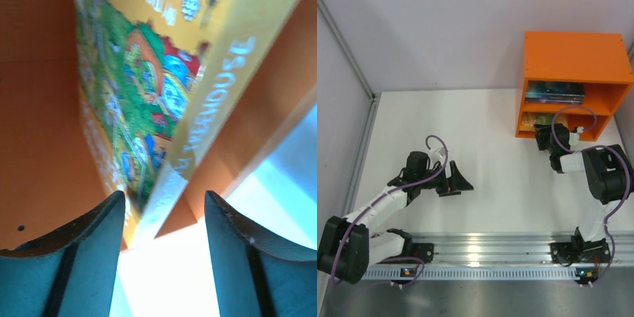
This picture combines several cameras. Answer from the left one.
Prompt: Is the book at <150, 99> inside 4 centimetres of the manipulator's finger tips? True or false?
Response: False.

